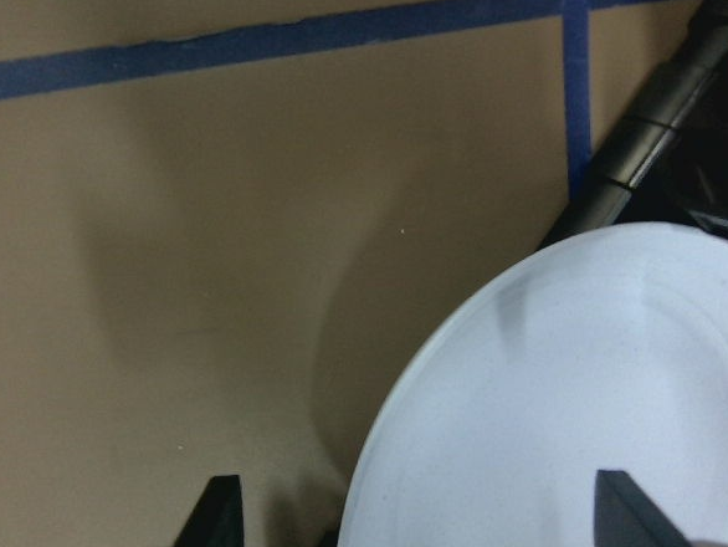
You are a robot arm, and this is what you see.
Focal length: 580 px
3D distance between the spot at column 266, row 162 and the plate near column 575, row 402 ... 14 cm
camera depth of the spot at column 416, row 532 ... 20 cm
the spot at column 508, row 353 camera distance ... 19 cm
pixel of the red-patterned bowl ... no red-patterned bowl in view
